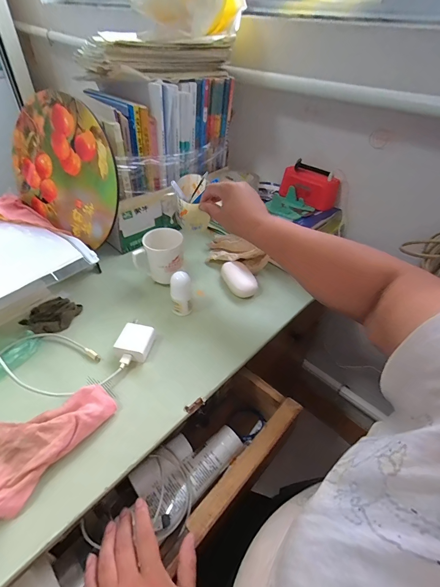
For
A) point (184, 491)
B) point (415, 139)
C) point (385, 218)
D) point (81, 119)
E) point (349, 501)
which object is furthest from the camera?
point (385, 218)

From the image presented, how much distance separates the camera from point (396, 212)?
2.499 feet

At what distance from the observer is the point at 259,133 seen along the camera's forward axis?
2.624ft

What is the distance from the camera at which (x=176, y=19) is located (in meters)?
0.564

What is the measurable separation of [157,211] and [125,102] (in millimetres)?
212

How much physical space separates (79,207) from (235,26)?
0.460 meters

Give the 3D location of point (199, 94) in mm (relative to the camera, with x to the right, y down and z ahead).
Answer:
(-44, -428, 644)

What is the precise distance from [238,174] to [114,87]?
32.3 centimetres

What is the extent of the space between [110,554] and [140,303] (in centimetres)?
35.3

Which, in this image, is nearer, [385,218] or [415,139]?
[415,139]

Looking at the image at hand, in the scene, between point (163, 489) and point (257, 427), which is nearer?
point (163, 489)

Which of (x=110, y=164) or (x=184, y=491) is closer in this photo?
(x=184, y=491)

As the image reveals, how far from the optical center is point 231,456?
0.485 metres

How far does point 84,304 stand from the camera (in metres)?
0.546

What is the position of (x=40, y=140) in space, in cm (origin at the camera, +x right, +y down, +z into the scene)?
(-33.6, -28.7, 56.1)

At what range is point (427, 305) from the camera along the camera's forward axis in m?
0.301

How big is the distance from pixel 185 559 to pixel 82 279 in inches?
19.19

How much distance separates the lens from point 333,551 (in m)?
0.239

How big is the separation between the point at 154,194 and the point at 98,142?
6.61 inches

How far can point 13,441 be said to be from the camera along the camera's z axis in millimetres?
342

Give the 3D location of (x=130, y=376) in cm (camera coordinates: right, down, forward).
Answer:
(-13.3, 12.3, 44.5)

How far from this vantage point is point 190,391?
436mm

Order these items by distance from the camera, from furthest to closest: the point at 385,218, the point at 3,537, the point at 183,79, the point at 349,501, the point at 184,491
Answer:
the point at 385,218, the point at 183,79, the point at 184,491, the point at 3,537, the point at 349,501
